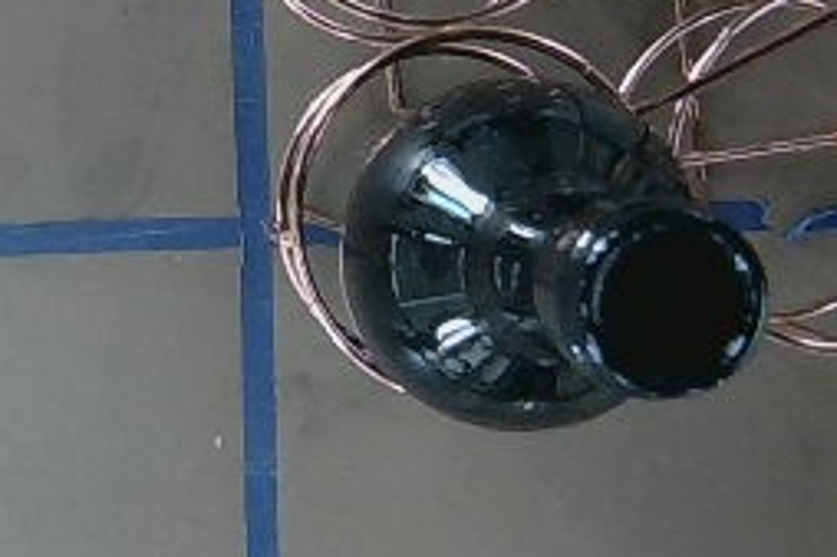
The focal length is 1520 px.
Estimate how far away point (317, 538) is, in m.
0.470
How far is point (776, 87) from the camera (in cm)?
45.7
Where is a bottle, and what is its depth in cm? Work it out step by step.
Pixel: (479, 225)
Edges: (503, 79), (587, 415)
Apparent size = √((587 − 503)² + (415 − 79)²) = 346 px
Real size ≈ 6.9 cm
Distance = focal length × real size / apparent size = 1520 × 6.9 / 346 = 30.3 cm
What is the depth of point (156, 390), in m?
0.467
